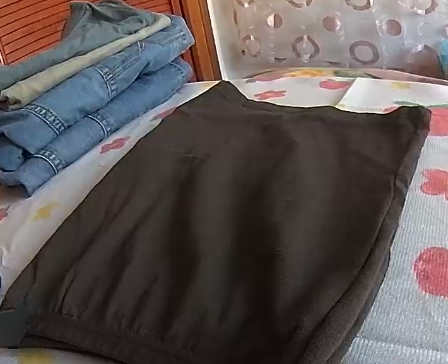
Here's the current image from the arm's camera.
### Quick one: pixel (299, 30) or pixel (281, 161), which is farther out from the camera?
pixel (299, 30)

### What's the camera's distance to pixel (15, 163)? (in centimeters)
~36.5 cm

### Range to pixel (73, 141)? (in centimeters)
~39.3 cm

### Quick one: pixel (7, 248) nearer the lens than pixel (404, 233)? Answer yes or no.
no

### Checking: how far is pixel (13, 322) from my camera right now? (in centimeters)
~17.4 cm

### Give the 3D distance separating pixel (73, 141) and pixel (7, 248). (in centimeters)
~14.2 cm

